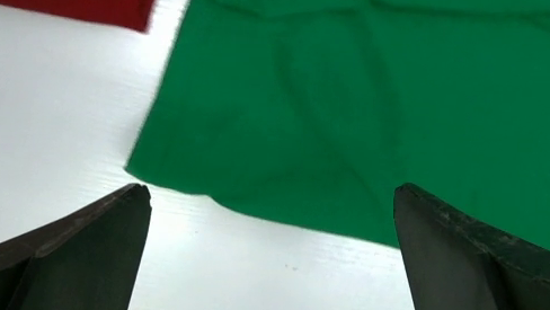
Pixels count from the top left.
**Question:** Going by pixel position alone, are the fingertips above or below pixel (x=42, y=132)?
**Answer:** below

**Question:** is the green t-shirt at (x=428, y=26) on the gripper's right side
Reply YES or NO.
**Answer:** YES

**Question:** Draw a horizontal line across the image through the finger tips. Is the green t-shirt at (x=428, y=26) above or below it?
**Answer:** above

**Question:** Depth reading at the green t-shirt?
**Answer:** around 30.1 cm

